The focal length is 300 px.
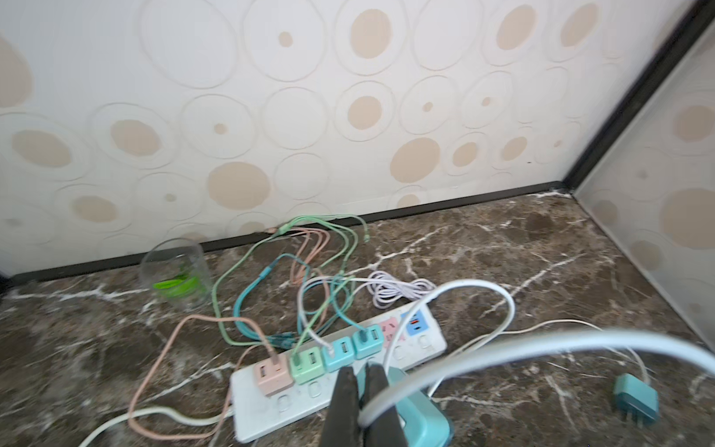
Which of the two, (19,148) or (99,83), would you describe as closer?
(99,83)

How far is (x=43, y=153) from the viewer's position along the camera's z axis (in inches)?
15.67

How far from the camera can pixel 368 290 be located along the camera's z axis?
0.520m

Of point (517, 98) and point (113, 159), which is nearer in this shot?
point (113, 159)

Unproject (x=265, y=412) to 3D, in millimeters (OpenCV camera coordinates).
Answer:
(-116, 224, 382)

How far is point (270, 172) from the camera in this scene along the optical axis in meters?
0.518

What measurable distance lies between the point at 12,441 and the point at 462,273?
67.2 cm

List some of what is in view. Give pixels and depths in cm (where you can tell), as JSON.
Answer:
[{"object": "glass", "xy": [175, 270]}, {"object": "pink socket", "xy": [391, 328]}, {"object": "white cable", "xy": [401, 388]}, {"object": "teal plug", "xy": [425, 422]}, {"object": "blue USB panel", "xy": [416, 324], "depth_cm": 45.7}, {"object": "long power strip", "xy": [271, 413], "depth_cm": 38.1}]

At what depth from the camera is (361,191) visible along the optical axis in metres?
0.606

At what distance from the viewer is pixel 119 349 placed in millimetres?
448

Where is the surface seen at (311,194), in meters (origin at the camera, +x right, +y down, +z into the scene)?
(-0.089, -0.054, 0.578)

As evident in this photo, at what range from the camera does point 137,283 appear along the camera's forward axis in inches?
20.08

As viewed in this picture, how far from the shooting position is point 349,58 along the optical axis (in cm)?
40.6

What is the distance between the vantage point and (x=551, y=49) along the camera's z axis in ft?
1.540

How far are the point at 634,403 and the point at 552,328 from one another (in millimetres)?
122

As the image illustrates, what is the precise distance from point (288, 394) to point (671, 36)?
82.4 cm

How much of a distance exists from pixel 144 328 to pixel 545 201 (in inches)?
31.89

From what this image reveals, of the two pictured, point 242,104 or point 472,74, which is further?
point 472,74
